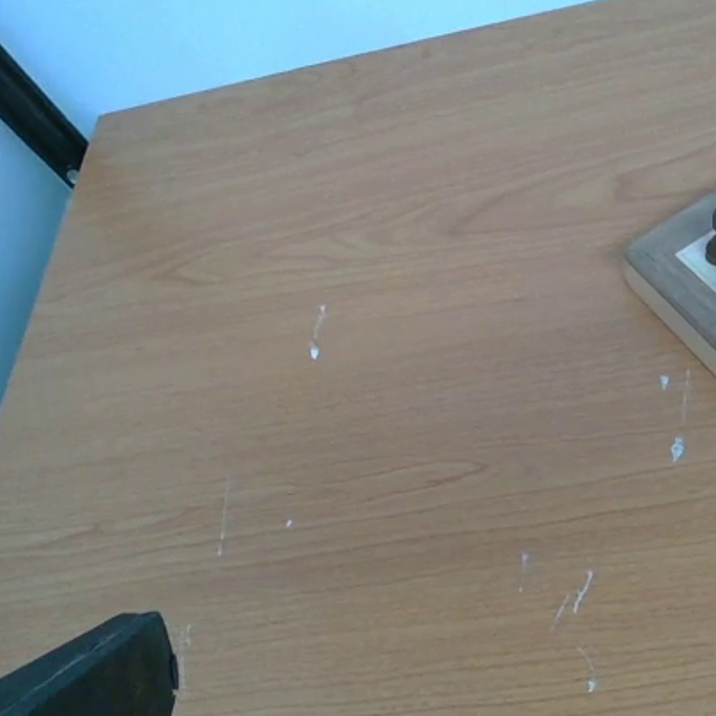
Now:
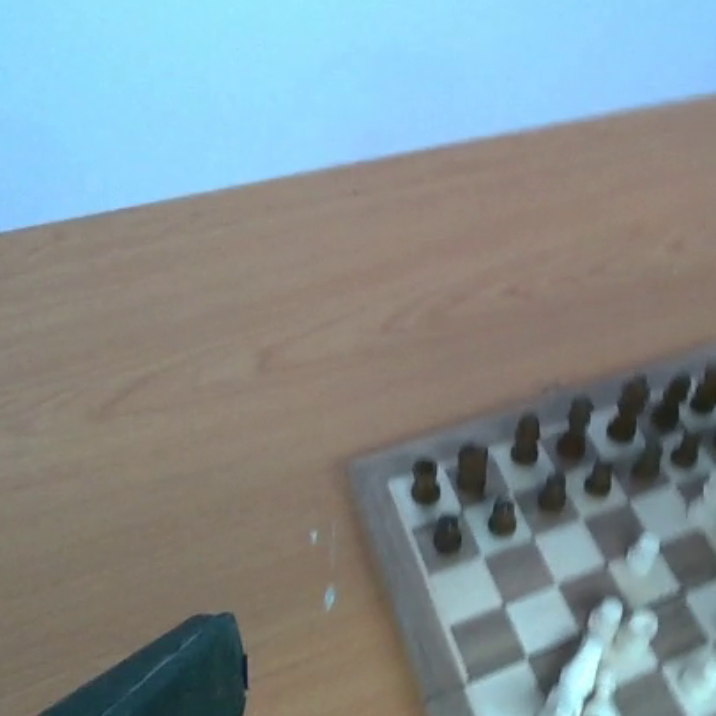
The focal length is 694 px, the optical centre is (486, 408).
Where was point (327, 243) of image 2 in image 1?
[704, 61]
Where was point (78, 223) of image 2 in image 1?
[444, 41]
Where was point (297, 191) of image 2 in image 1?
[673, 3]
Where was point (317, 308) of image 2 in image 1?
[687, 134]
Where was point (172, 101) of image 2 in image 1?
out of view
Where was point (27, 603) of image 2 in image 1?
[381, 399]
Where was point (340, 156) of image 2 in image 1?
out of view
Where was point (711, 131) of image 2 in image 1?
out of view
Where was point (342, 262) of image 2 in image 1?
out of view
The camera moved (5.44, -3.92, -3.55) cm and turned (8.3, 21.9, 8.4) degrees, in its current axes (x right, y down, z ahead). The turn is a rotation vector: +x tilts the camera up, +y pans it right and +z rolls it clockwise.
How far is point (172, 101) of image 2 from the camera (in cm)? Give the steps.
Same point in image 1: out of view, so can't triangulate
Estimated depth ~ 51.2 cm
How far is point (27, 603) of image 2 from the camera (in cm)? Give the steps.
Same point in image 1: (381, 399)
Lens distortion: too large to triangulate
Estimated depth ~ 37.4 cm
